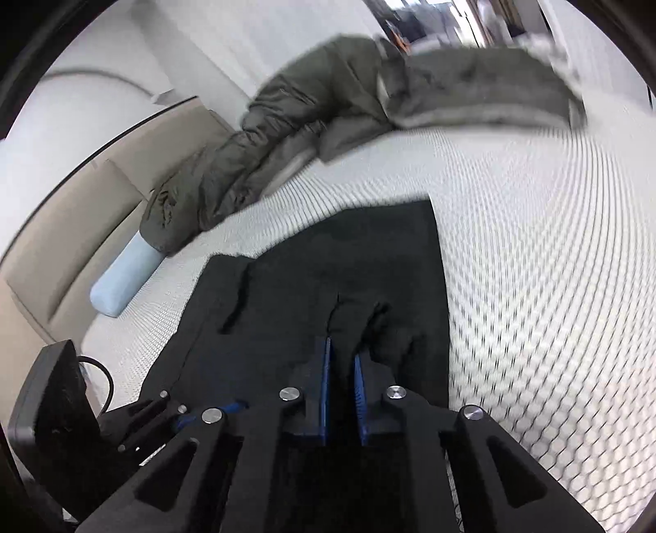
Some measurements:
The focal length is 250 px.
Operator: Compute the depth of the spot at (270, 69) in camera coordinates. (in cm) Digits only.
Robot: 129.9
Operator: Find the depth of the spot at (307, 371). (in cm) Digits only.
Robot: 9.0
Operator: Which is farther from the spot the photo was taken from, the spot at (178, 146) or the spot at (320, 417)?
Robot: spot at (178, 146)
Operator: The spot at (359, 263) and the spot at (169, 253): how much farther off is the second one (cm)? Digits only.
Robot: 58.1
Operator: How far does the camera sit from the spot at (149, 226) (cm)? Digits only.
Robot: 76.1
